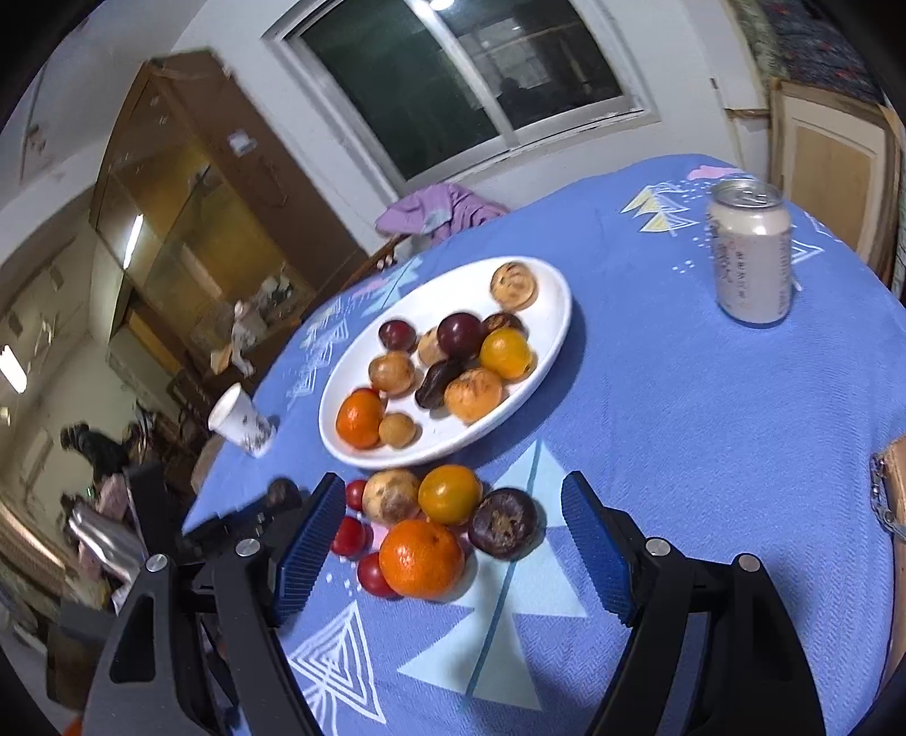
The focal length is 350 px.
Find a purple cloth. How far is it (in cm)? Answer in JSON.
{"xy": [439, 210], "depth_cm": 103.0}
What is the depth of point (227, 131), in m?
0.856
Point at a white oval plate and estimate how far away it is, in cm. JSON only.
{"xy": [464, 290], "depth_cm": 38.2}
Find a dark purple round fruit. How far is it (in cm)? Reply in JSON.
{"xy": [460, 333], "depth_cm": 26.0}
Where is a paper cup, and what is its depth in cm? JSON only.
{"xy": [234, 418], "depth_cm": 38.8}
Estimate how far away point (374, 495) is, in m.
0.224
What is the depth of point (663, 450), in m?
0.171
